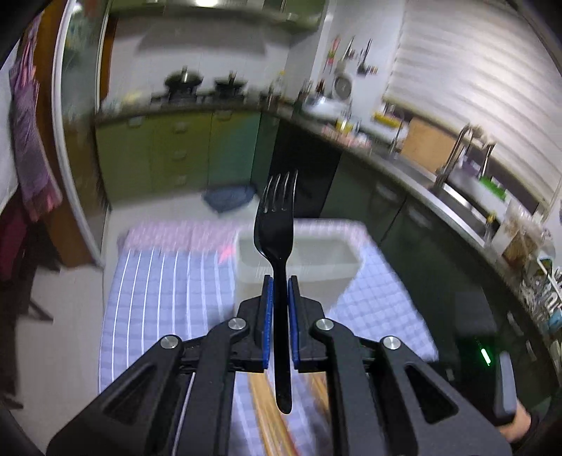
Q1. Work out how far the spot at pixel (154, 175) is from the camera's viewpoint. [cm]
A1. That's 143.7 cm.

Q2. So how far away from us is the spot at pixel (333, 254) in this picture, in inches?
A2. The depth is 11.1 in.

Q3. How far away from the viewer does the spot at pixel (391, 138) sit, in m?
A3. About 1.240 m.

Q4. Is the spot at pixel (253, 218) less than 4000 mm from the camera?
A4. Yes

